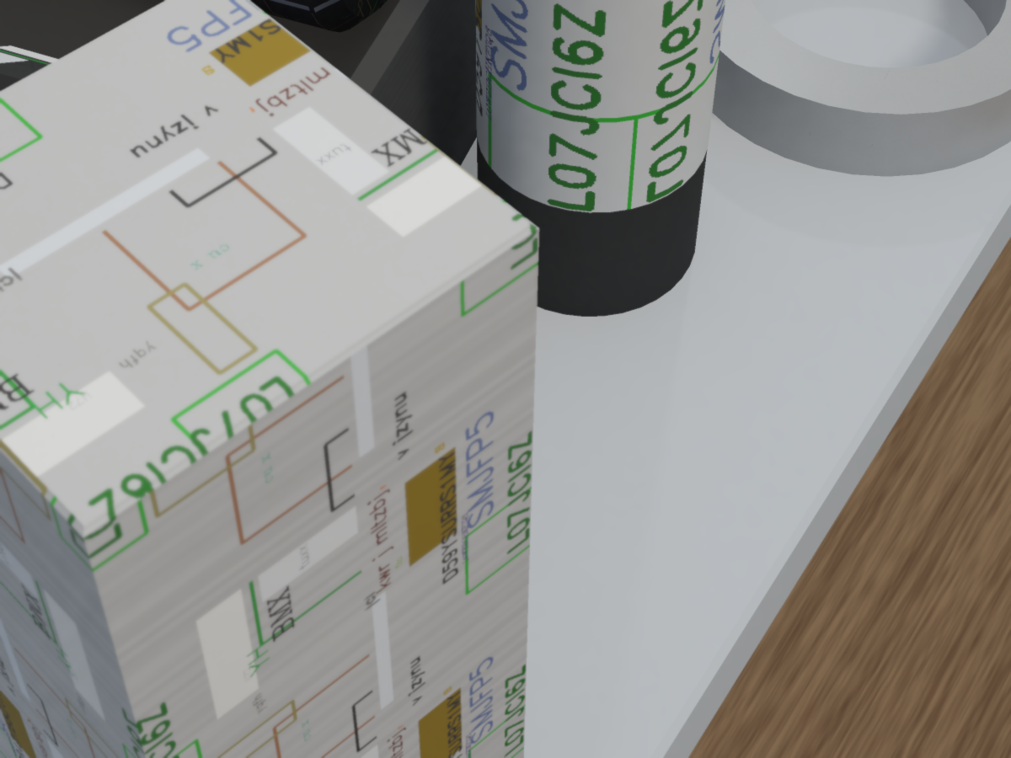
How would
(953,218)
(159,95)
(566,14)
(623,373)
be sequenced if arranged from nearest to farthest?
(159,95)
(566,14)
(623,373)
(953,218)

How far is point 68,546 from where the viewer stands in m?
0.23

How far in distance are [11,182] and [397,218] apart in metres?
0.05

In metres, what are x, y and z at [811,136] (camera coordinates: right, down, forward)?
(0.085, -0.068, 0.551)

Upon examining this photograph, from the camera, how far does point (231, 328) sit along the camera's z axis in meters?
0.25

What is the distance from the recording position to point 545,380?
511 mm

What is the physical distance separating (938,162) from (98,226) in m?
0.35

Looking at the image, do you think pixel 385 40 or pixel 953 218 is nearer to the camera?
pixel 385 40

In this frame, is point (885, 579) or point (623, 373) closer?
point (623, 373)

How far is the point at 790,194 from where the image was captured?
553mm

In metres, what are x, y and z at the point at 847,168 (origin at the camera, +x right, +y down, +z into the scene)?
(0.096, -0.059, 0.556)

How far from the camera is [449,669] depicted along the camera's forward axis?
322mm

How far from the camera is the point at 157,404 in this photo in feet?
0.78

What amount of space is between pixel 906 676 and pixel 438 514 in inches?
40.14

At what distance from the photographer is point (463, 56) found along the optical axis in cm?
53.1

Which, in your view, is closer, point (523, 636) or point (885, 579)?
point (523, 636)

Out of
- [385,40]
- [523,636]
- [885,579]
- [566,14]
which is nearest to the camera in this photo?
[523,636]

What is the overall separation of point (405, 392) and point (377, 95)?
0.741ft

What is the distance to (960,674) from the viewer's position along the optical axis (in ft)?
4.13

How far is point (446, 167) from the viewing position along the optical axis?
263mm

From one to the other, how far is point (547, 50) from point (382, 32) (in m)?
0.05

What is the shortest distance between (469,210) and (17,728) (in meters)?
0.14

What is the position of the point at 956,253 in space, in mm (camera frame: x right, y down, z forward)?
(123, -34, 539)
